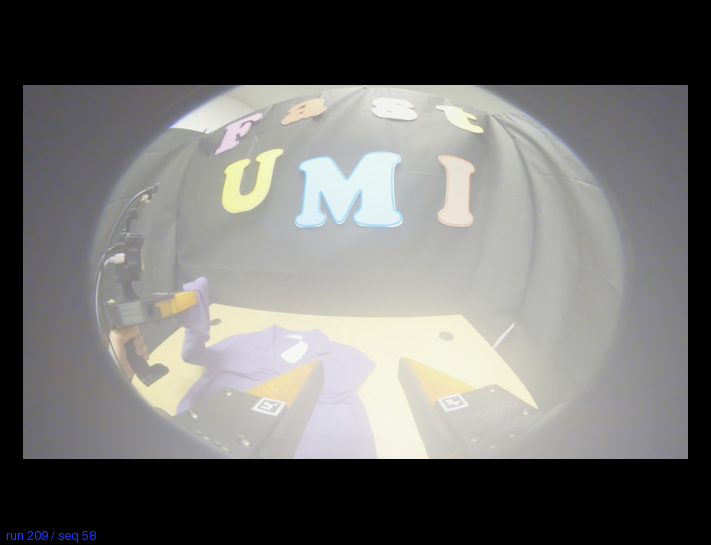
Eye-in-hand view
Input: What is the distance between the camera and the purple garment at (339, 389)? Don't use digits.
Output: Twenty-six centimetres
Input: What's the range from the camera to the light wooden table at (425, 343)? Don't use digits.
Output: Forty-five centimetres
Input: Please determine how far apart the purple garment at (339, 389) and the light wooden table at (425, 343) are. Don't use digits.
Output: Thirty centimetres
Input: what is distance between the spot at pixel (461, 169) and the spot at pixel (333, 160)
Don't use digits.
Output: Forty-four centimetres
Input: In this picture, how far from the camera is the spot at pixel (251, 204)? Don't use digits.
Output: Fifty-four centimetres
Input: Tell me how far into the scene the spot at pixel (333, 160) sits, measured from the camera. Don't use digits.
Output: Fifty centimetres
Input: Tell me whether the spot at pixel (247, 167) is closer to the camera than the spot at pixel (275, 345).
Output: No
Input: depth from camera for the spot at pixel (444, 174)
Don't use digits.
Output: Forty-six centimetres
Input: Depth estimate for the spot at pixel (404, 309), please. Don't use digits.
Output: Sixty-one centimetres
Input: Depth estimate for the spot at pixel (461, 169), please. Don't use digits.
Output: Forty-four centimetres
